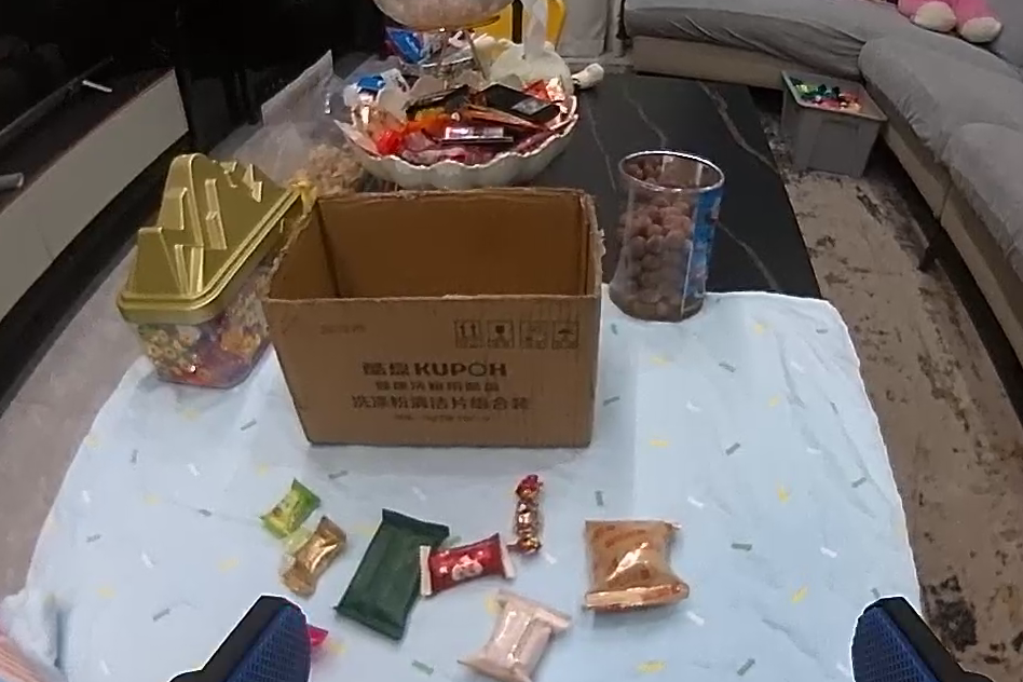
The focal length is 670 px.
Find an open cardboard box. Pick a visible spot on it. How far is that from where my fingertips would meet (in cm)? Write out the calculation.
Where the fingertips would meet: at (588, 586), depth ≈ 12.9 cm
Open cardboard box: at (444, 351), depth ≈ 44.6 cm
Forward = object depth - fingertip depth = 44.6 - 12.9 = 31.7 cm
Right of the fingertips ≈ -9.5 cm
Down from the fingertips ≈ -7.2 cm
Straight-line distance = √(forward² + right² + down²) = √(31.7² + (-9.5)² + (-7.2)²) = 33.9 cm
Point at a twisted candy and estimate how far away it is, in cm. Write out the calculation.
Location: (530, 514)
Edges: (524, 556), (533, 473)
Apparent span = √((533 - 524)² + (556 - 473)²) = 83 px
Actual span ≈ 6.2 cm
Depth = focal length · actual span / apparent span = 670 · 6.2 / 83 = 50.0 cm
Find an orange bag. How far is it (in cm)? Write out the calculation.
Location: (632, 564)
Edges: (635, 519), (636, 608)
Apparent span = √((636 - 635)² + (608 - 519)²) = 89 px
Actual span ≈ 6.0 cm
Depth = focal length · actual span / apparent span = 670 · 6.0 / 89 = 45.2 cm
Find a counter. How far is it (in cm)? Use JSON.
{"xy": [789, 415], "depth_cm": 55.8}
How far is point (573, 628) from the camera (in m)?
0.422
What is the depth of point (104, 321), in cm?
127.3
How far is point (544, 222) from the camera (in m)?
0.536
